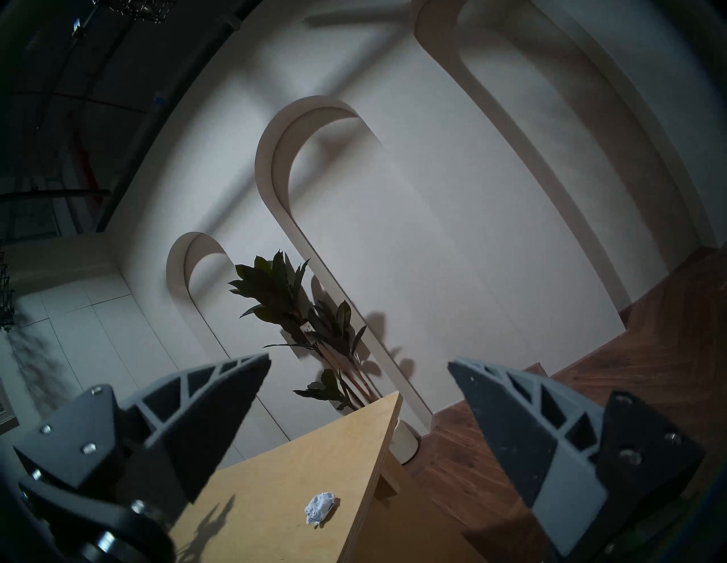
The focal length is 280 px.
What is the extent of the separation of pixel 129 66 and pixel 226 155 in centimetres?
248.8

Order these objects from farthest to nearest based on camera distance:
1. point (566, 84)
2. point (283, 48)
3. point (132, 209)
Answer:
point (132, 209), point (283, 48), point (566, 84)

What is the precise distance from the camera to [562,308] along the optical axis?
132.2 centimetres

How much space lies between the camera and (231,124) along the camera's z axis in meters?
1.730

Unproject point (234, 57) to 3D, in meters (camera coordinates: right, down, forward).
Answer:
(-0.852, -1.534, 1.630)

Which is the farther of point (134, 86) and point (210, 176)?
point (134, 86)

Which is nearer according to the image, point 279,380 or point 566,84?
point 566,84

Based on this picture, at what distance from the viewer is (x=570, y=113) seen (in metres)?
1.275

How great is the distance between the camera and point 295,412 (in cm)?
224.3

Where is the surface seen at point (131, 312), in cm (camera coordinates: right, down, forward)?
(-205.3, 27.3, 223.7)

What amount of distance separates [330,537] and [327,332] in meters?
1.358

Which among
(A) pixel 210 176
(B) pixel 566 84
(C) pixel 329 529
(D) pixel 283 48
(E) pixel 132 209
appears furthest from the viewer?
(E) pixel 132 209

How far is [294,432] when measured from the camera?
2.299m

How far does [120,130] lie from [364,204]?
3970 millimetres

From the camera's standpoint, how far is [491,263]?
4.600ft

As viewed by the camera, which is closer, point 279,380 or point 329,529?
point 329,529

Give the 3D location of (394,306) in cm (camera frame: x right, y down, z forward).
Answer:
(23.0, 16.4, 181.6)

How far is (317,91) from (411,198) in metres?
0.833

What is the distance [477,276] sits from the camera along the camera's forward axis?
1.604 meters

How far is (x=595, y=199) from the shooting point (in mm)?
1320

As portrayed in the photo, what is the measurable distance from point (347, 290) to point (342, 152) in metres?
0.906

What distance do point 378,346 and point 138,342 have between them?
2.065m

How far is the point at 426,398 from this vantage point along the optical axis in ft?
6.128
